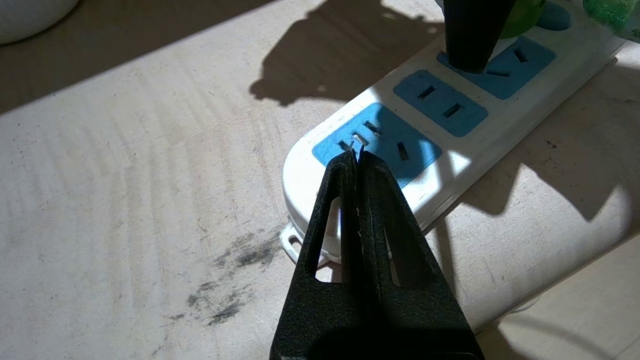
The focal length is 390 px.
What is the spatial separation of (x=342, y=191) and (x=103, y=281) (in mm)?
121

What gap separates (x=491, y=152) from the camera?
15.3 centimetres

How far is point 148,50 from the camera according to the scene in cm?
25.4

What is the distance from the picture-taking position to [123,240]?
0.581ft

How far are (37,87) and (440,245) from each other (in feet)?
0.858

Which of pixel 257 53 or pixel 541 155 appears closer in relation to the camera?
pixel 541 155

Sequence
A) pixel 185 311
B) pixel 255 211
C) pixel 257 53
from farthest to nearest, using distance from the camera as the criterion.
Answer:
1. pixel 257 53
2. pixel 255 211
3. pixel 185 311

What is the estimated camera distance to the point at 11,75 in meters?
0.257

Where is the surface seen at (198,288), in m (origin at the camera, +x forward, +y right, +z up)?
(0.161, -0.051, -0.045)

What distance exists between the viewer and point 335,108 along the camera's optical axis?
206 mm

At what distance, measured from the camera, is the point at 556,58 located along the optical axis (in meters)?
0.161

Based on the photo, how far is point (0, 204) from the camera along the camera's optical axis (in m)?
0.197

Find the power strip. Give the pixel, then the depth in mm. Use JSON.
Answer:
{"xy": [441, 101], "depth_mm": 156}

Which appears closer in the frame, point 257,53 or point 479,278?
point 479,278

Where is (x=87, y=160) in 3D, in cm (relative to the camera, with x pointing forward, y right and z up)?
(20.7, -12.5, 1.0)

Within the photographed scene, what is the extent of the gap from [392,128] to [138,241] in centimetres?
12.3

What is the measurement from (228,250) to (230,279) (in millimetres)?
13

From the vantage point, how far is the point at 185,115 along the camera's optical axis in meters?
0.216
